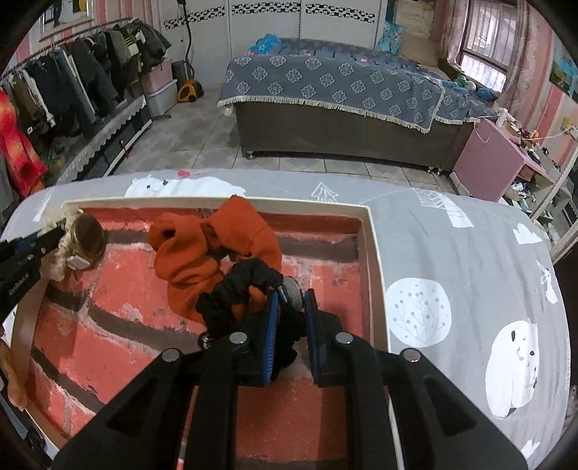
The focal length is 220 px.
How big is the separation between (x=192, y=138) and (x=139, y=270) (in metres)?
1.902

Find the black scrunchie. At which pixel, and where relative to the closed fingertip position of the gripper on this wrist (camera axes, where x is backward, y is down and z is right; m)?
(238,289), offset (0.016, -0.009, -0.028)

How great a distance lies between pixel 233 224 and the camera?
5.13 inches

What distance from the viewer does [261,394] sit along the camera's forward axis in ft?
0.356

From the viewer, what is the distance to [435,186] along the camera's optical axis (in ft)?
4.618

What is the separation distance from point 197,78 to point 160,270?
11.314 ft

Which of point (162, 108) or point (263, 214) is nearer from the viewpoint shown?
point (263, 214)

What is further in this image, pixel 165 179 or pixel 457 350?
pixel 165 179

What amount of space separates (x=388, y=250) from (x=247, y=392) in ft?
0.482

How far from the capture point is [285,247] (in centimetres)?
16.9

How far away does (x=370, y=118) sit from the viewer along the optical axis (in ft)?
3.793

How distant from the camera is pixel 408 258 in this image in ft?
0.532

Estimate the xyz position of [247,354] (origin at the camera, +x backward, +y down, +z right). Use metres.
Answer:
(-0.068, 0.040, -0.014)

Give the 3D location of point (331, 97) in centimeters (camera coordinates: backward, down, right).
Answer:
(-105.2, -78.4, 23.2)

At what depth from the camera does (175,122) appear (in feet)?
6.244

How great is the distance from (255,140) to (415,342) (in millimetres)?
1445

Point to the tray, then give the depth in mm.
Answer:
(376, 275), 127 mm

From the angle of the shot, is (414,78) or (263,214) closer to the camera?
(263,214)

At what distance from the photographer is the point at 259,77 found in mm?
957
